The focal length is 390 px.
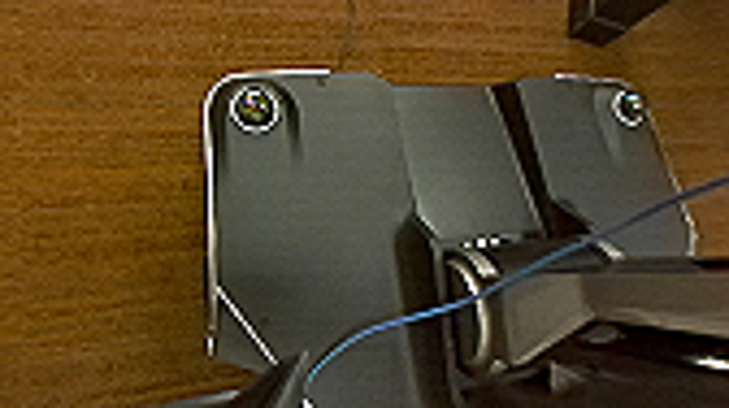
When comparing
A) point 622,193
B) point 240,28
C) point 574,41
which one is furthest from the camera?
point 574,41

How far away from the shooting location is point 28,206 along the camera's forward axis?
0.587 m

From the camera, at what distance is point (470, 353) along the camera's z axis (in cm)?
36.1

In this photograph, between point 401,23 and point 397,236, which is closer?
point 397,236

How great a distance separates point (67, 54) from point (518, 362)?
0.800m

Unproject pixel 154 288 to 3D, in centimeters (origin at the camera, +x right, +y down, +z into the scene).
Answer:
(-35.0, 14.1, 65.6)

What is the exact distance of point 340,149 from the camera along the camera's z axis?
1.517ft

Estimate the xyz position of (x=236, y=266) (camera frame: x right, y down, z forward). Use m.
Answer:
(-0.131, 0.064, 0.403)

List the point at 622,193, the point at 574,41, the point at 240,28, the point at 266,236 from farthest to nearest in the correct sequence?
the point at 574,41
the point at 240,28
the point at 622,193
the point at 266,236

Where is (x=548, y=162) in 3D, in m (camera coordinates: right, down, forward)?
(0.253, -0.057, 0.541)

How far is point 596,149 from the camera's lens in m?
0.572

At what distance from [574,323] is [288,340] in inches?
10.11

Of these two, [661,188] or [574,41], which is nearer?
[661,188]

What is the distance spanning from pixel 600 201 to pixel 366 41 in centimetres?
49.5

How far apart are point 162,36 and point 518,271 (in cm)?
67.0

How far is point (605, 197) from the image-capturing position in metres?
0.553

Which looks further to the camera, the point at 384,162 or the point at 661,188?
the point at 661,188

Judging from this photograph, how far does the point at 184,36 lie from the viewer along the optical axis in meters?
0.672

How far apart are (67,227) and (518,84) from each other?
0.716 meters

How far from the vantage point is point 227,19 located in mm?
698

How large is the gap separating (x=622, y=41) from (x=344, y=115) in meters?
0.867

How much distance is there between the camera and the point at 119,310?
0.639 m

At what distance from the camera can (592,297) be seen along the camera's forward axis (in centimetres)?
28.2
